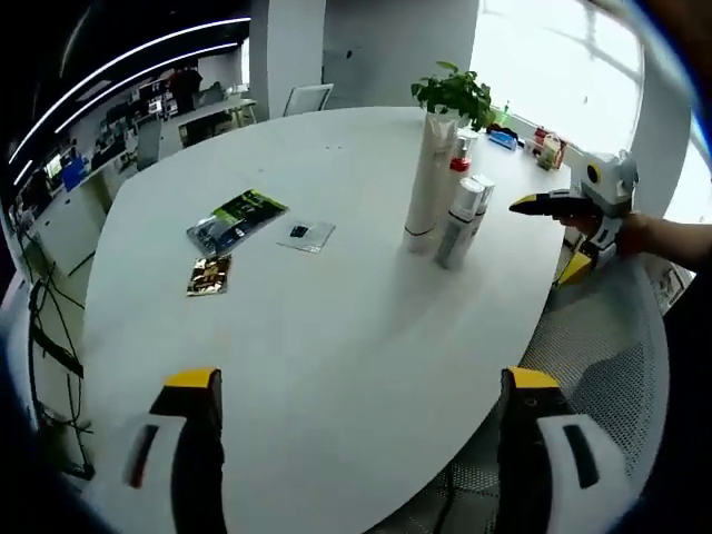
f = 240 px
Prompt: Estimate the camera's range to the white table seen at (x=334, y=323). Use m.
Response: 0.245m

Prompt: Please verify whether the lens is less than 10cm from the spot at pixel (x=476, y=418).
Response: Nope

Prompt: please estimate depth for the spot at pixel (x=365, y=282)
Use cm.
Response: 28.4cm

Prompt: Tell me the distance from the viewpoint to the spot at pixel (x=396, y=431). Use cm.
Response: 17.1cm

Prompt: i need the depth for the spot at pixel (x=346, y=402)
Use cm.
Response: 18.9cm

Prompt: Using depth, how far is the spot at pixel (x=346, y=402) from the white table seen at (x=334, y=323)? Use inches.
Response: 3.4in

